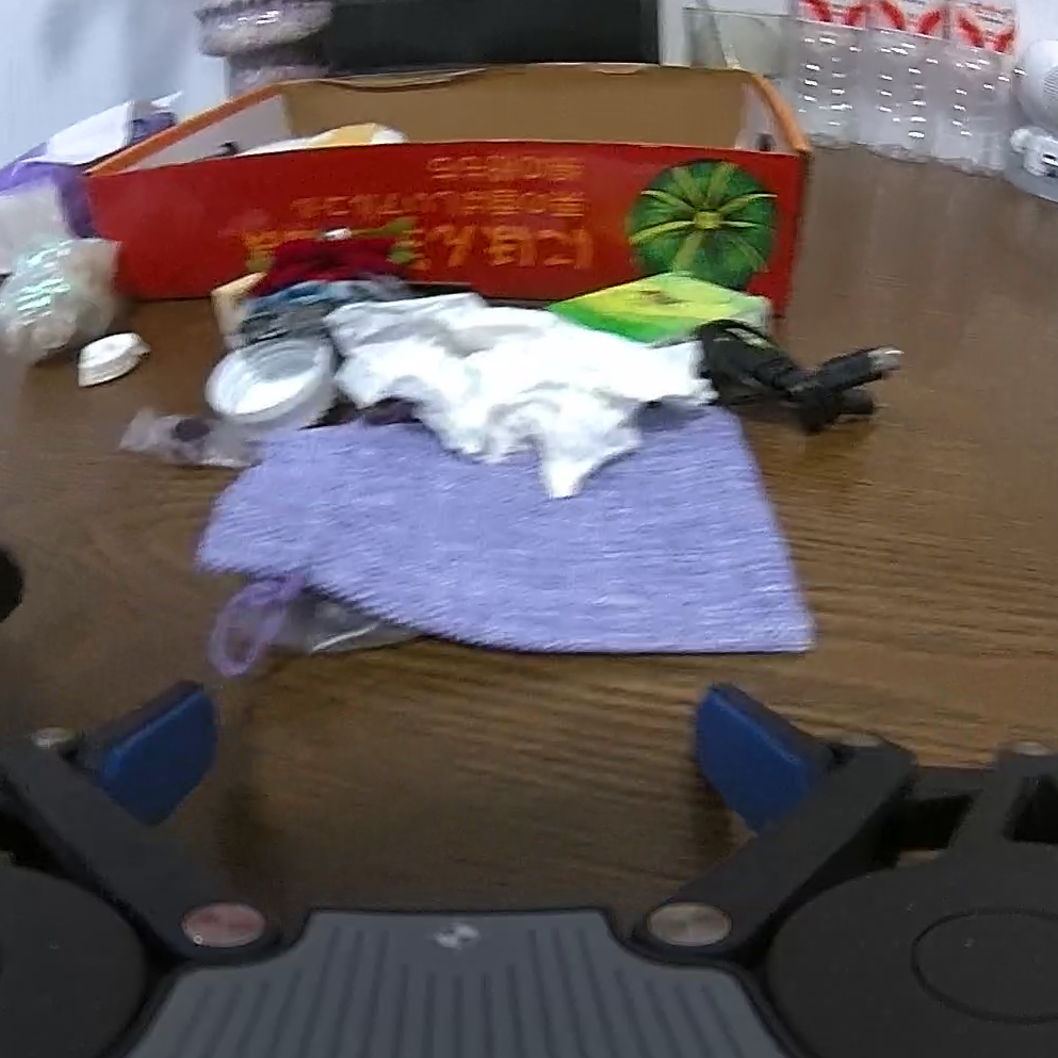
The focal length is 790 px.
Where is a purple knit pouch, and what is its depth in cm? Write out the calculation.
Location: (667, 552)
Edges: (206, 531), (780, 531)
Size in the image = 780 − 206 = 574 px
Real size ≈ 15.0 cm
Distance from the camera = focal length × real size / size in the image = 790 × 15.0 / 574 = 20.6 cm
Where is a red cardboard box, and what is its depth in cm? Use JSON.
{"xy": [542, 181], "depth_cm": 28.8}
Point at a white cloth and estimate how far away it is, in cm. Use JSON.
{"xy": [495, 378], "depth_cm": 22.4}
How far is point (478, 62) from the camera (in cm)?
54.5
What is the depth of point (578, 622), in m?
0.18
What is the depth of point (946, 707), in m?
0.15
